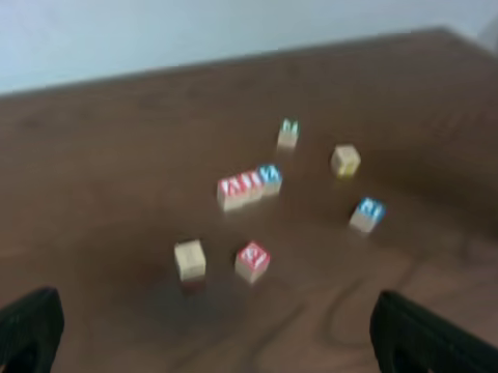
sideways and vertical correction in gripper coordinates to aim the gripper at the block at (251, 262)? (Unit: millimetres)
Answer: 43 millimetres to the right and 175 millimetres down
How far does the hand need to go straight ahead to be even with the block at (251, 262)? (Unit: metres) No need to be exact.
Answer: roughly 0.24 metres
